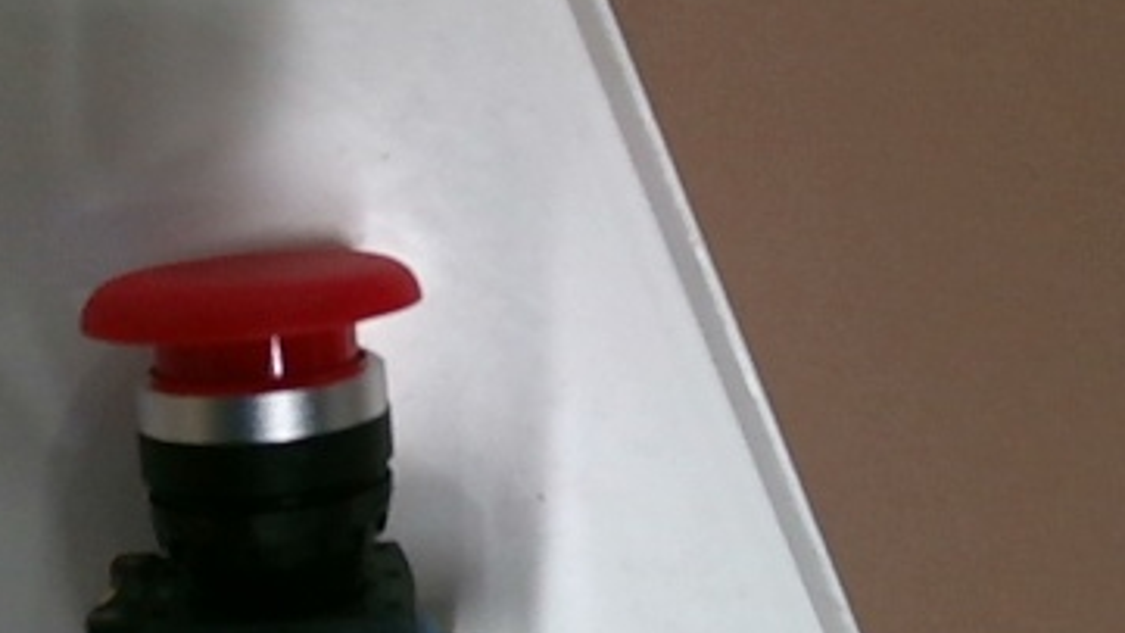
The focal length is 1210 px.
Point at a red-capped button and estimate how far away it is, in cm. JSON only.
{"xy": [247, 322], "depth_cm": 13.4}
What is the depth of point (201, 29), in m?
0.159
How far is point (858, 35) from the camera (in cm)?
31.7
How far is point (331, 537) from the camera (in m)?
0.134
